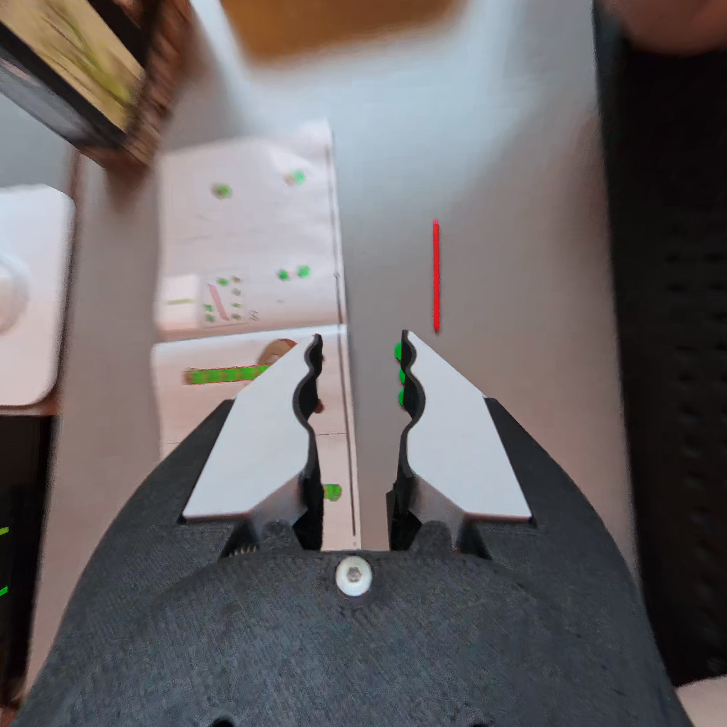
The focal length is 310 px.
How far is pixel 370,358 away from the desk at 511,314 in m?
0.122 m
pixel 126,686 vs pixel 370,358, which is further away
pixel 370,358
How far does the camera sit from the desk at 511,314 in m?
0.251 m
